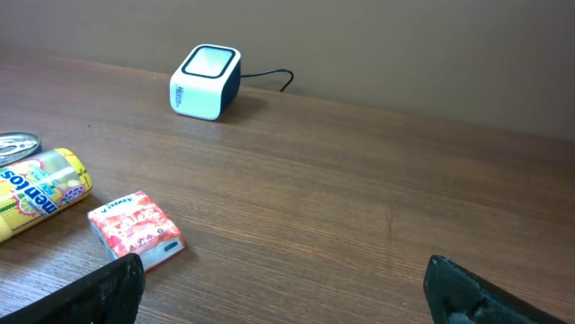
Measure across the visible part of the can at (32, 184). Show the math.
Actual size ≈ 5.6 cm
Edges: (21, 161), (48, 216)
Size in the image = √((48 − 21)² + (216 − 161)²) = 61 px
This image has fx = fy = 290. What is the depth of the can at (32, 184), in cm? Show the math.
Depth = focal length × actual size ÷ size in the image = 290 × 5.6 ÷ 61 = 26.6 cm
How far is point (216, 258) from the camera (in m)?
0.267
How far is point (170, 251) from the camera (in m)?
0.256
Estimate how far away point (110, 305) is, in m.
0.078
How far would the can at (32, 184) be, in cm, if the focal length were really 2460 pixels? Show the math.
Depth = focal length × actual size ÷ size in the image = 2460 × 5.6 ÷ 61 = 225.8 cm
